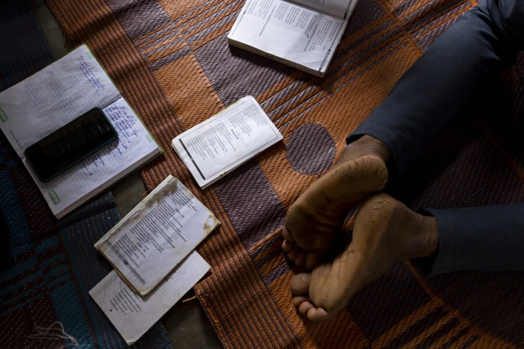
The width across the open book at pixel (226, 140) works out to 0.097 metres.
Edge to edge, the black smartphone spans 0.065 metres.
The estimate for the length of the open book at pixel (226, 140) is 0.166 metres.
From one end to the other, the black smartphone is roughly 0.149 metres.
